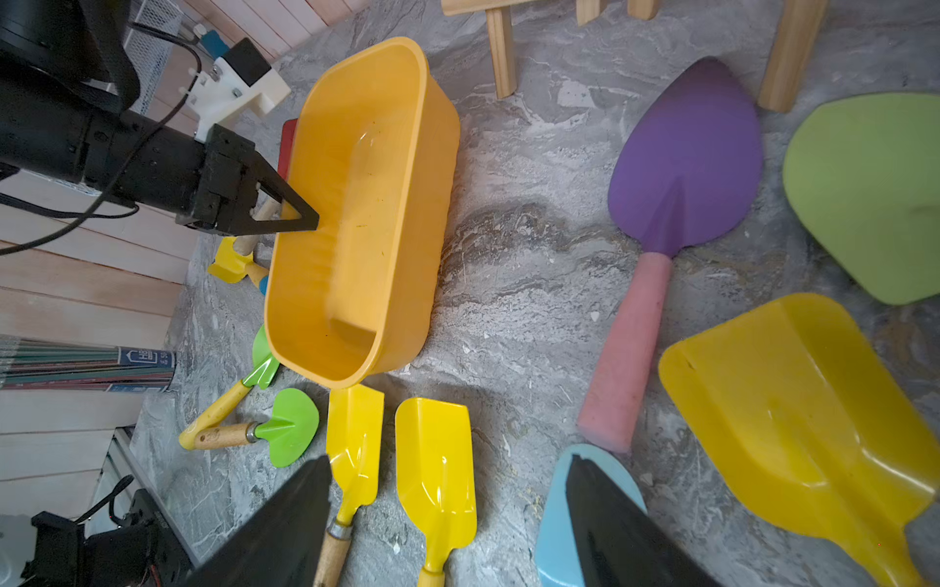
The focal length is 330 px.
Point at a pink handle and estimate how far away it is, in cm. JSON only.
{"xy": [608, 417], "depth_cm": 16.2}
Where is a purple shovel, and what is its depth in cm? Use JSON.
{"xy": [687, 172], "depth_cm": 19.5}
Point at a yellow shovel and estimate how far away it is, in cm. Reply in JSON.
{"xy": [432, 424], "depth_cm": 23.9}
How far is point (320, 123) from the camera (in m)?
0.324
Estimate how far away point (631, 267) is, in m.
0.208
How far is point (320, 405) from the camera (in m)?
0.331
